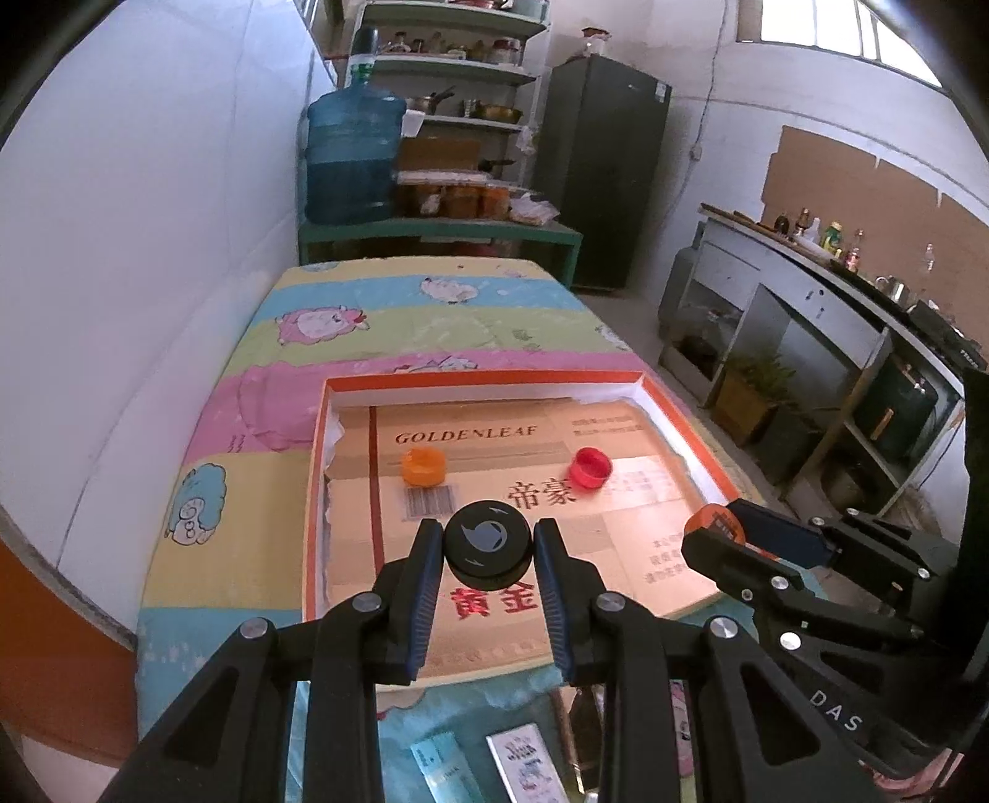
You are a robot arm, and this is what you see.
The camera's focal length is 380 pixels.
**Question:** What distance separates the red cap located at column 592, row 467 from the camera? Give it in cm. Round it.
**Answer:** 27 centimetres.

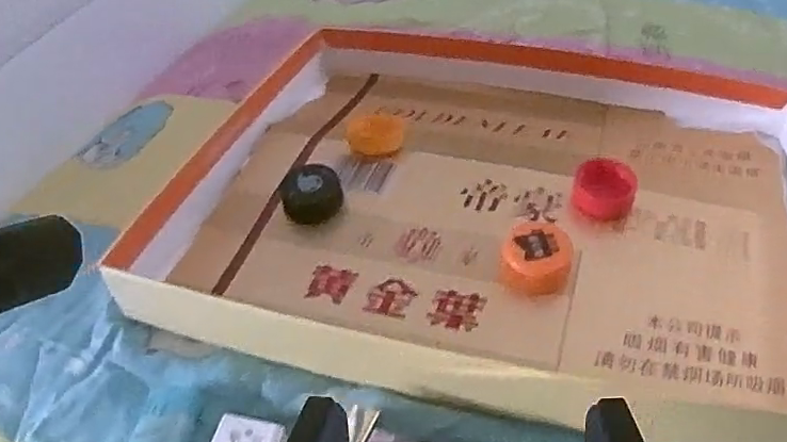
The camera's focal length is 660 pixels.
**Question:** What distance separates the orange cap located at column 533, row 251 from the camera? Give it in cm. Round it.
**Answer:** 27 centimetres.

